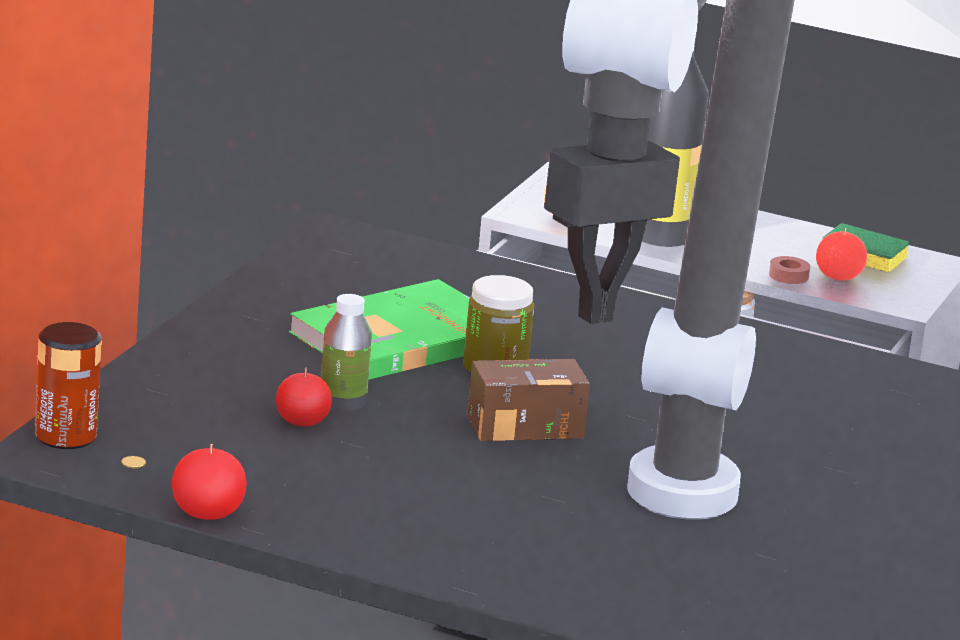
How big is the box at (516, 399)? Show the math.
Physical span ≈ 13.1 cm
Edge pixels: (468, 401), (587, 398)
Apparent span = √((587 − 468)² + (401 − 398)²) = 119 px
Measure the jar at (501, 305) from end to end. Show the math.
Physical span ≈ 9.7 cm
Edge pixels: (496, 359), (504, 276)
Apparent span = √((504 − 496)² + (359 − 276)²) = 83 px
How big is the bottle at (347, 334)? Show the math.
Physical span ≈ 12.9 cm
Edge pixels: (342, 409), (350, 294)
Apparent span = √((350 − 342)² + (409 − 294)²) = 115 px
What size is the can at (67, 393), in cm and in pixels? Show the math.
Physical span ≈ 13.3 cm
Edge pixels: (65, 448), (70, 322)
Apparent span = √((70 − 65)² + (448 − 322)²) = 126 px
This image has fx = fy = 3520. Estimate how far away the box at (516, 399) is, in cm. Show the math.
Distance = focal length × physical span / apparent span = 3520 × 13.1 / 119 = 387.5 cm
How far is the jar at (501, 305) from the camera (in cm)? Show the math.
Distance = focal length × physical span / apparent span = 3520 × 9.7 / 83 = 411.4 cm
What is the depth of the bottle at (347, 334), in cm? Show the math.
Distance = focal length × physical span / apparent span = 3520 × 12.9 / 115 = 394.9 cm
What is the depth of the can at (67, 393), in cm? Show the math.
Distance = focal length × physical span / apparent span = 3520 × 13.3 / 126 = 371.6 cm
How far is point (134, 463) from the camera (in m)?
3.710
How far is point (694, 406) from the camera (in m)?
3.677
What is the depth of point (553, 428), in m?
3.850
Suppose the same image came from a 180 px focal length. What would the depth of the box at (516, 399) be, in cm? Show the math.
Distance = focal length × physical span / apparent span = 180 × 13.1 / 119 = 19.8 cm
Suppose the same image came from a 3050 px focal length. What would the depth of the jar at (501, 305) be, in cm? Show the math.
Distance = focal length × physical span / apparent span = 3050 × 9.7 / 83 = 356.4 cm
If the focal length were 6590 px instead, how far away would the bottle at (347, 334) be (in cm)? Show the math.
Distance = focal length × physical span / apparent span = 6590 × 12.9 / 115 = 739.2 cm
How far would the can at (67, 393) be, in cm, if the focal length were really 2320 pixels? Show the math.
Distance = focal length × physical span / apparent span = 2320 × 13.3 / 126 = 244.9 cm
